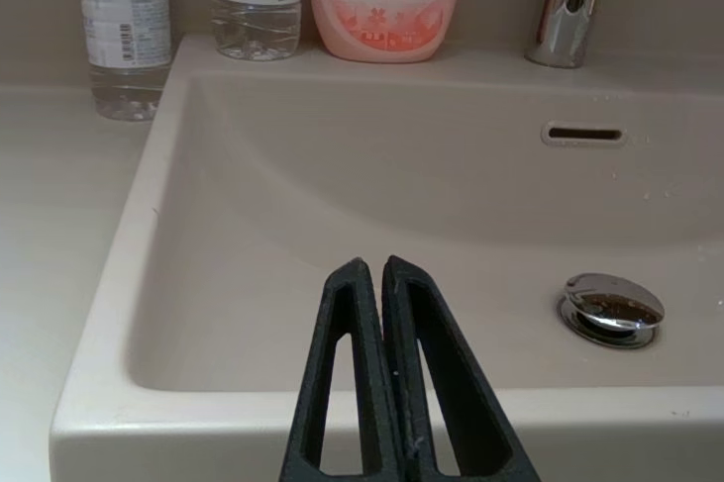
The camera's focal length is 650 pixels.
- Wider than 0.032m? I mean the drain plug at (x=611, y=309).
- Yes
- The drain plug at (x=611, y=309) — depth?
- 42.2cm
